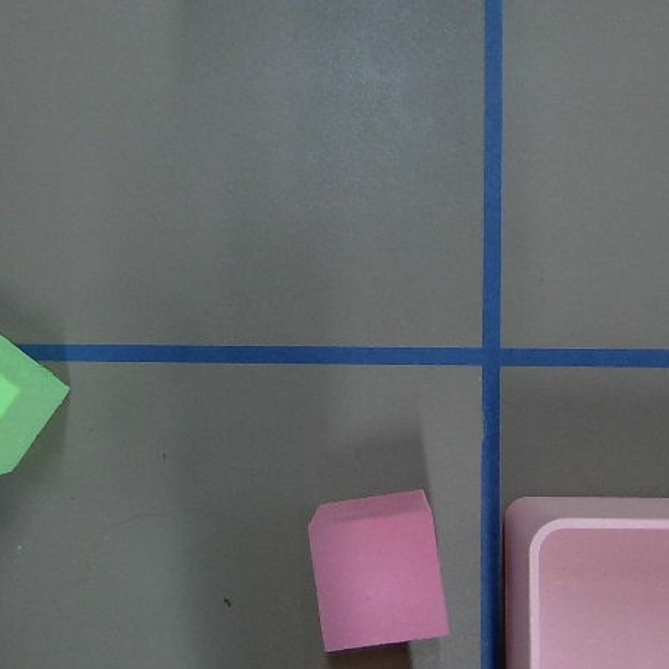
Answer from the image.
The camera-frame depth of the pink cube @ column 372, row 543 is twelve inches.
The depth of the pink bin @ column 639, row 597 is fourteen inches.
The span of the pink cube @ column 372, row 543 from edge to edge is two inches.
